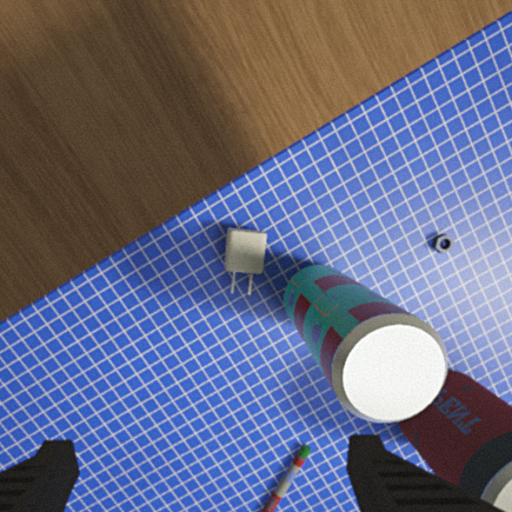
To line the gripper up with the pen, it needs to move 49 mm right.
In the camera picture, the jaws need to travel toward the nut by going up.
To be in line with the nut, the fingertips should slide 168 mm right.
